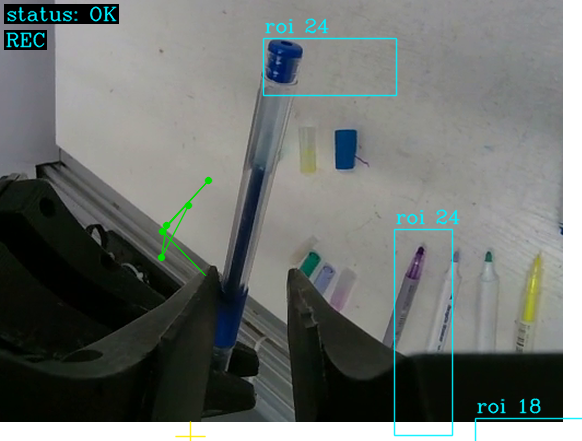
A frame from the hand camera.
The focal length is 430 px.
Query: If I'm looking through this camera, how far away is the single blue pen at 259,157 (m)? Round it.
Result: 0.12 metres.
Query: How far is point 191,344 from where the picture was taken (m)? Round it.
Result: 0.10 metres.
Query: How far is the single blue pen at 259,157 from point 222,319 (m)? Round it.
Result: 0.07 metres.
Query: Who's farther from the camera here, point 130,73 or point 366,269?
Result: Point 130,73.
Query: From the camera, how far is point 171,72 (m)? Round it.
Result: 0.47 metres.
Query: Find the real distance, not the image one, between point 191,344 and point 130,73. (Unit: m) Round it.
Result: 0.50 metres.
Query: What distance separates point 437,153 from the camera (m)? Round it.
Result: 0.31 metres.
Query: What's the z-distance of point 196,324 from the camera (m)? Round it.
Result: 0.10 metres.
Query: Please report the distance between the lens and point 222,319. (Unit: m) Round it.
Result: 0.15 metres.
